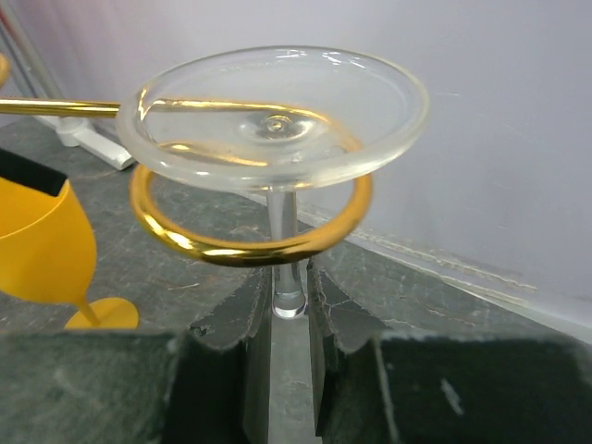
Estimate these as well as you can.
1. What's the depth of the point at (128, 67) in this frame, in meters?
About 0.509 m
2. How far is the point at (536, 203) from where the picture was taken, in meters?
About 0.307 m
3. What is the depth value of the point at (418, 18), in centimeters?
About 27.1 cm
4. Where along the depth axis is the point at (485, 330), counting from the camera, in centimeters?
About 34.5 cm
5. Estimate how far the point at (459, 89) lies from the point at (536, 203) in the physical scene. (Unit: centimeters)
About 12.0 cm
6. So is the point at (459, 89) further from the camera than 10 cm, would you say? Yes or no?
Yes
